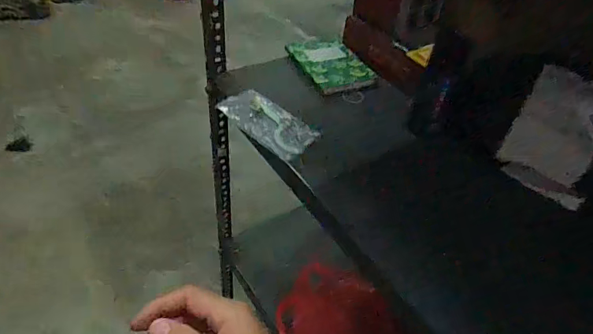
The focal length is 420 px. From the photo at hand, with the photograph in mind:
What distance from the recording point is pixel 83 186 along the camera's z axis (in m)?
2.027

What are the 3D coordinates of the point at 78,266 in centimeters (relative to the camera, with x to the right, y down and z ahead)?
(-83.0, 37.9, 158.1)

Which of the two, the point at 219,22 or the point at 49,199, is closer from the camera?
the point at 219,22

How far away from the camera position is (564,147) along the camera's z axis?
50.8 cm

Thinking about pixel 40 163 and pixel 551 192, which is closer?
pixel 551 192

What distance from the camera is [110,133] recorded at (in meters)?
2.410

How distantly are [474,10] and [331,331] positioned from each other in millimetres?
600

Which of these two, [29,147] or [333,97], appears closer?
[333,97]

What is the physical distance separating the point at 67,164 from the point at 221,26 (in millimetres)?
1784

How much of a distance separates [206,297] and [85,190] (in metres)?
1.942

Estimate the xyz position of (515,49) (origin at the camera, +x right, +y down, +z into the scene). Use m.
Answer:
(0.312, -0.168, 0.592)

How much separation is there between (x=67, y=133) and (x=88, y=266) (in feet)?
3.261

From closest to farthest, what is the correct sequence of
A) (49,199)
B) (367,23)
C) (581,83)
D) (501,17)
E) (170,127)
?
(581,83), (501,17), (367,23), (49,199), (170,127)

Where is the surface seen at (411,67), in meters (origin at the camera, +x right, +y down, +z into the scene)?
(0.178, -0.154, 0.645)

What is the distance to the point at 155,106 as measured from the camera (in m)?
2.722

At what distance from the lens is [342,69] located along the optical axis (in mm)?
692

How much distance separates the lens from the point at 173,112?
2.796 m

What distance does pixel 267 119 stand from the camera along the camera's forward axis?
1.947ft

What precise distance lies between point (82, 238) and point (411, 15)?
151.1cm

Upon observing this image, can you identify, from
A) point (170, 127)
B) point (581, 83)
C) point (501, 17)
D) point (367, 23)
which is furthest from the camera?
point (170, 127)

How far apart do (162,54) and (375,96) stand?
2.340m

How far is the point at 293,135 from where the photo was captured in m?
0.574

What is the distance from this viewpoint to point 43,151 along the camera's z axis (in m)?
2.084
